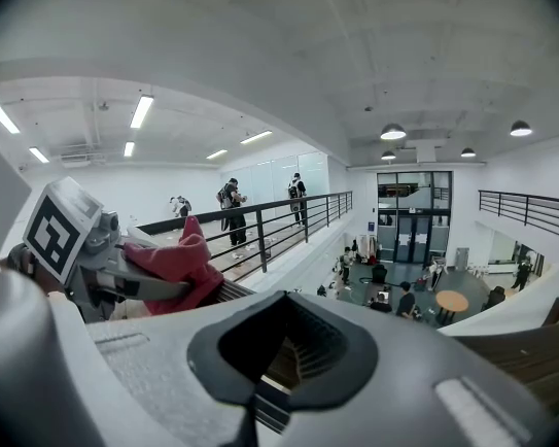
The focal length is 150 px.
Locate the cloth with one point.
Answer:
[175,265]

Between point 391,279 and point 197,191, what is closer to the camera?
point 391,279

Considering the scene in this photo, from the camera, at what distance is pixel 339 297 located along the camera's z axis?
4.98m

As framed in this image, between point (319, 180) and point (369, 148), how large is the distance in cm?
359.3

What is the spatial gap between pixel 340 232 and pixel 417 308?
139.40 inches

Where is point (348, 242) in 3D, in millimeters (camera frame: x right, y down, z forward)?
(3408, 967, 7257)

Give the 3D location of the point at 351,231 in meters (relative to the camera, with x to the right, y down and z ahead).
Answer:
(3.491, 0.396, 7.088)

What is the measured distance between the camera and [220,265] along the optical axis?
8.378 ft

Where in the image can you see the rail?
(555,312)

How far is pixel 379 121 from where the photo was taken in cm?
389.8

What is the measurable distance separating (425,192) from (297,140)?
19.856 feet

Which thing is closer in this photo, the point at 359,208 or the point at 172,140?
the point at 172,140

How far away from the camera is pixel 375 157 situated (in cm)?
576.5

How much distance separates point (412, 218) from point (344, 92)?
6109 millimetres

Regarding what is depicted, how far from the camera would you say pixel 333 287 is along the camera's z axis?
456.3 cm

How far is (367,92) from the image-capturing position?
106.68 inches

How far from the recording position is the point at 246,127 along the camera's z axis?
15.717 feet

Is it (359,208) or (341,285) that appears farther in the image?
(359,208)

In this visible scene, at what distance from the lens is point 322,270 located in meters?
3.58
